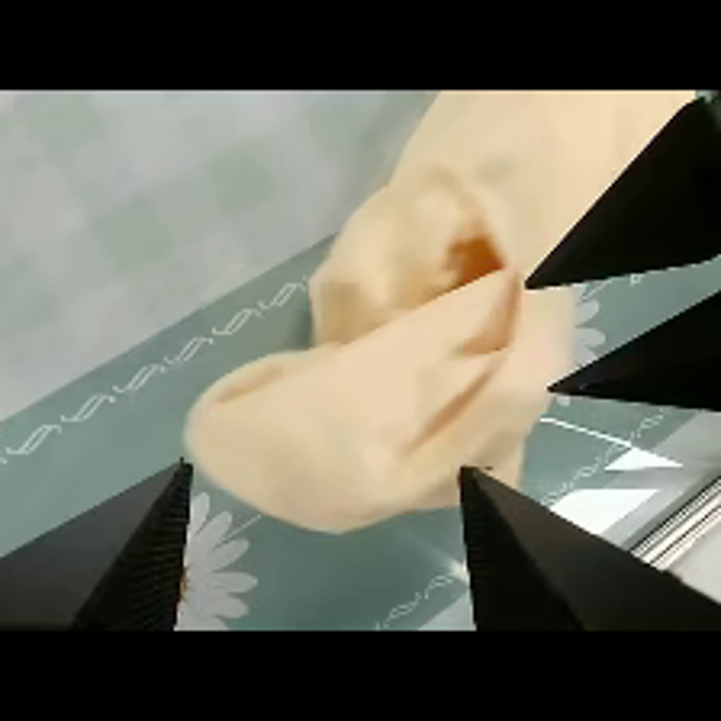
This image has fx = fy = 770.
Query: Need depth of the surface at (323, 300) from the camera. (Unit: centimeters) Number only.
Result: 50.3
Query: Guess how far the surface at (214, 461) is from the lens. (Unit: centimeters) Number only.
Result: 47.5
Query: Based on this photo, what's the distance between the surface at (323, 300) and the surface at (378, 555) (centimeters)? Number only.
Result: 17.2
